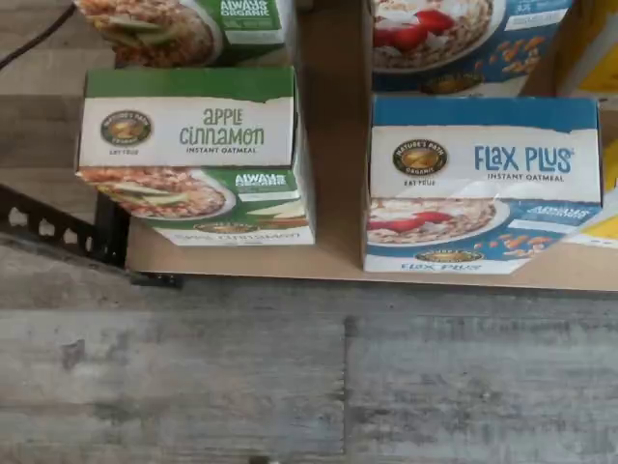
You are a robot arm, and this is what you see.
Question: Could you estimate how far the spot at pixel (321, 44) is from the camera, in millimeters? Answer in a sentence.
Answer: The estimated depth of the spot at pixel (321, 44) from the camera is 557 millimeters.

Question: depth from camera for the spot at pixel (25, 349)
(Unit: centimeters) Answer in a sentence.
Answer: The spot at pixel (25, 349) is at a depth of 61 centimeters.

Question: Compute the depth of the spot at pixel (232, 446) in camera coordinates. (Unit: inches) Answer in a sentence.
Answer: The distance from the camera to the spot at pixel (232, 446) is 23 inches.

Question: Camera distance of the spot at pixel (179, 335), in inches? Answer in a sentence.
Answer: The range from the camera to the spot at pixel (179, 335) is 24 inches.

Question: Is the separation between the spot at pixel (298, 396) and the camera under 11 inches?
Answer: no

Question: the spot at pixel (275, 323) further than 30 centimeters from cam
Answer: yes

